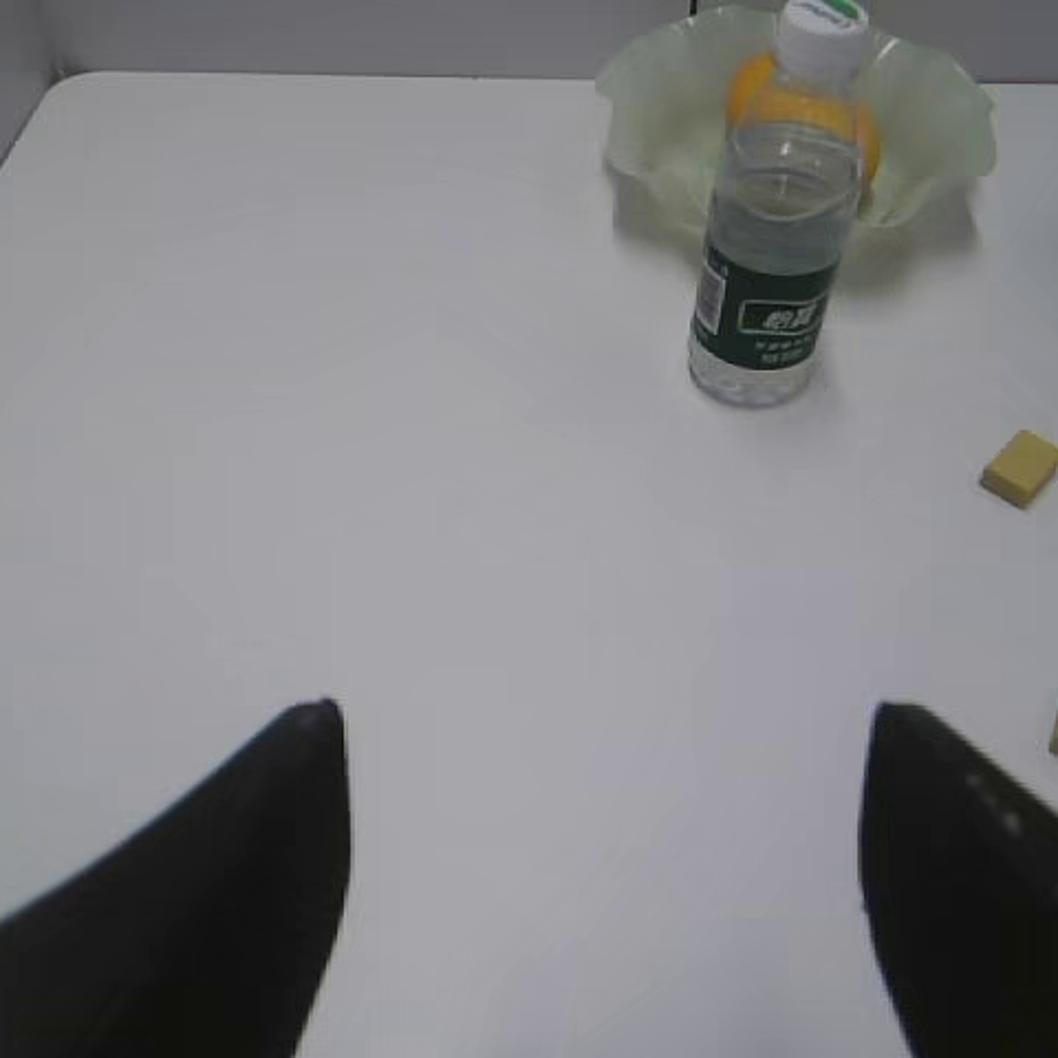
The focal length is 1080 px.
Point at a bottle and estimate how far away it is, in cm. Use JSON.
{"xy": [785, 197], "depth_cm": 42.1}
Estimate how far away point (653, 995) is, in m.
0.328
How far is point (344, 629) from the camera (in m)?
0.411
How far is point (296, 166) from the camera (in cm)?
61.8
